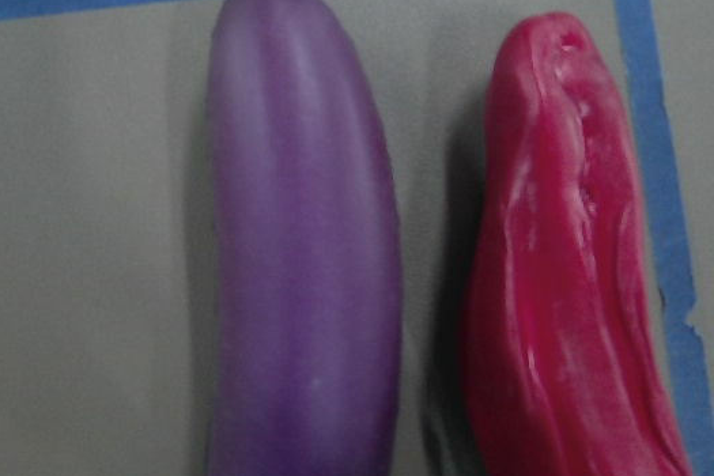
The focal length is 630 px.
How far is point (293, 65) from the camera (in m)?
0.134
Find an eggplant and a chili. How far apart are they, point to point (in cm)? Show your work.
Eggplant: at (299, 272), depth ≈ 12.5 cm
Chili: at (563, 299), depth ≈ 13.1 cm
Offset in the image plane ≈ 5.5 cm
Depth offset = 13.1 - 12.5 = 0.6 cm
Distance = √(offset in the image plane² + depth offset²) = √(5.5² + 0.6²) = 5.5 cm
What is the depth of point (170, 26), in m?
0.165
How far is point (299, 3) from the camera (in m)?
0.139
